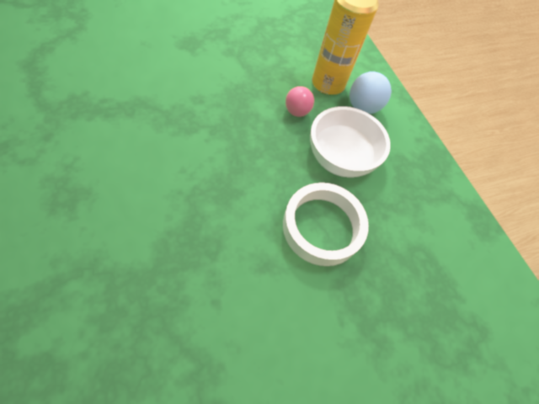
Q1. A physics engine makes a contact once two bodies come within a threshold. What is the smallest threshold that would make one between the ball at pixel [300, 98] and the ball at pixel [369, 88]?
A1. 55 millimeters

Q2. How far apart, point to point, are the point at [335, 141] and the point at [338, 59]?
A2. 109 millimeters

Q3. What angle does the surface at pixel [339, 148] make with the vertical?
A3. 90 deg

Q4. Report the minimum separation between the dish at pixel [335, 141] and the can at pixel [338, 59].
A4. 50 millimeters

